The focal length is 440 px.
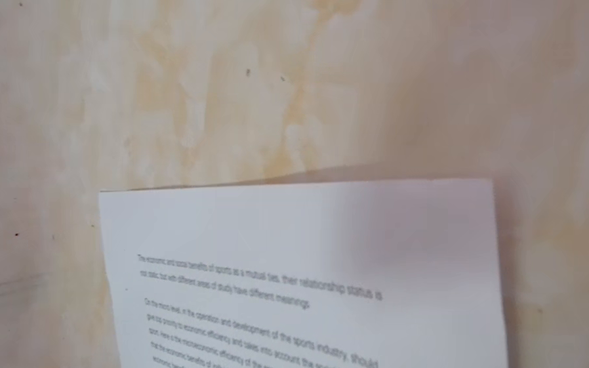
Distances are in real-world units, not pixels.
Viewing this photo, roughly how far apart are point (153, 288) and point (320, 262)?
0.109 m

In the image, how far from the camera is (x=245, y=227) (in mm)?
161

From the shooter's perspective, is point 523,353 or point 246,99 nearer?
point 523,353

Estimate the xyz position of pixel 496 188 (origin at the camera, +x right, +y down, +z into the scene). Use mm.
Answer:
(45, 1, 90)

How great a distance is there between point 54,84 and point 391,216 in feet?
0.729

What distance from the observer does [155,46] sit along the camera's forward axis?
0.627 ft

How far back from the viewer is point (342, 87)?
0.398 ft

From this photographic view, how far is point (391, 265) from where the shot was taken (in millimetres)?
114

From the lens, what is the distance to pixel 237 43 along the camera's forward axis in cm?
15.4

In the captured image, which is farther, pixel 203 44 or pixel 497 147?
pixel 203 44

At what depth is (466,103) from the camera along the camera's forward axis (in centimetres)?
9.4

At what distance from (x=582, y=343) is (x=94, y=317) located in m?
0.257

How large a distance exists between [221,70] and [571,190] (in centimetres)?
12.0

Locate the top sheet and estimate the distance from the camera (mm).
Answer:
(322, 286), 135 mm

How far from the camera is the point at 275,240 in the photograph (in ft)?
0.490

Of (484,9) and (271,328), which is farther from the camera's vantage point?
(271,328)

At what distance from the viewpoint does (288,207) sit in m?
0.143

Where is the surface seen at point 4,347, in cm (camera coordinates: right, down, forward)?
(-22.8, 12.8, 42.6)
